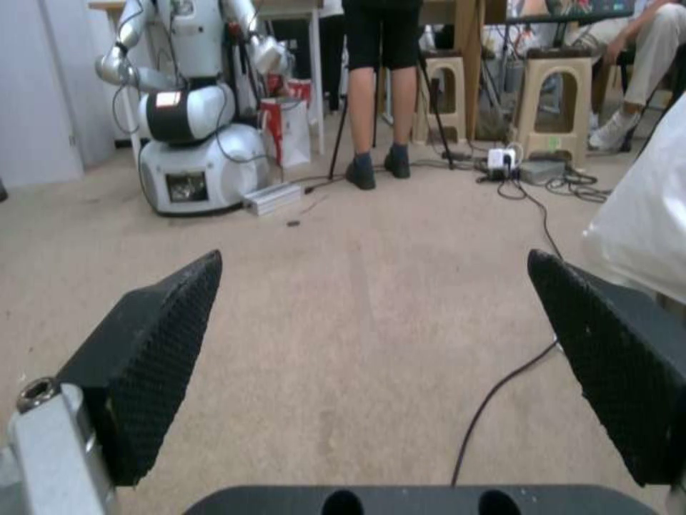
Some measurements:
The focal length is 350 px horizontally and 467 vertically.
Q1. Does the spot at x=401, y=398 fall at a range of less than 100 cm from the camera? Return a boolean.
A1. True

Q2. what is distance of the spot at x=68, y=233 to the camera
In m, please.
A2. That's 1.364 m.

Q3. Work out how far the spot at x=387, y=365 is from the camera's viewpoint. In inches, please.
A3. 30.1 in.

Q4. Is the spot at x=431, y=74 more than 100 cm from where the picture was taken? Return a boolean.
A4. True

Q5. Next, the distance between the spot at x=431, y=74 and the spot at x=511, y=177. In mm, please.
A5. Best guess: 755 mm.

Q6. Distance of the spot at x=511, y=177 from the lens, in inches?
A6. 66.2 in from the camera.

